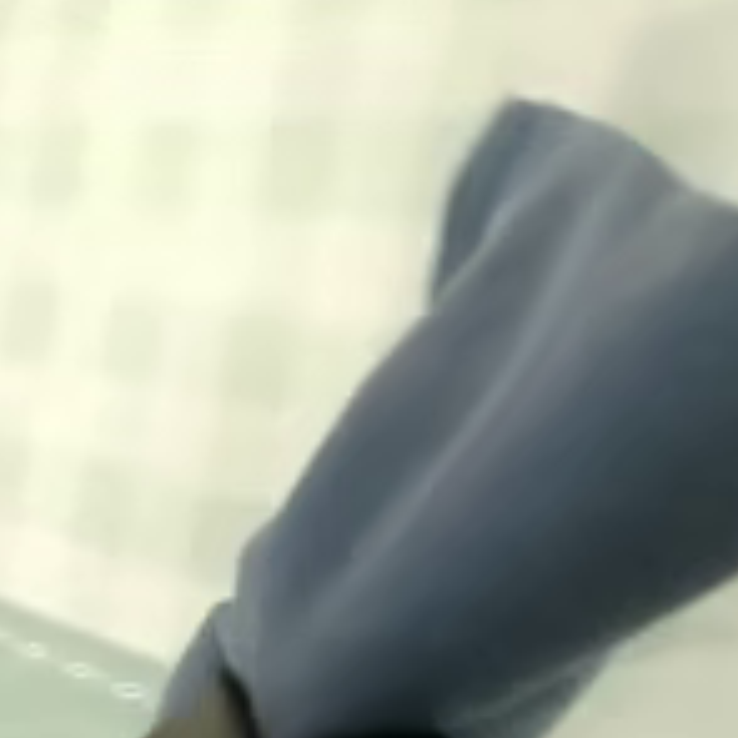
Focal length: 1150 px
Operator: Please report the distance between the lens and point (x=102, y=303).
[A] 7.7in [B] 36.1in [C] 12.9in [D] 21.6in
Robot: [D]
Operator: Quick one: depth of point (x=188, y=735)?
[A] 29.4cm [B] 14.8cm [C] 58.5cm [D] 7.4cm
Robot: [B]
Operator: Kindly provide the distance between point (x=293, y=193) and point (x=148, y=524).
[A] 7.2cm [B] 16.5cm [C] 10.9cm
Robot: [B]
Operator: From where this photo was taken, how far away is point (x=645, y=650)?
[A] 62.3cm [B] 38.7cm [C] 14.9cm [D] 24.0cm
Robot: [B]
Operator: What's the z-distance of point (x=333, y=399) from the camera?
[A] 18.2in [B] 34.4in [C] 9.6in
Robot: [A]
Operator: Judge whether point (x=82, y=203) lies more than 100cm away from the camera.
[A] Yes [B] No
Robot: [B]
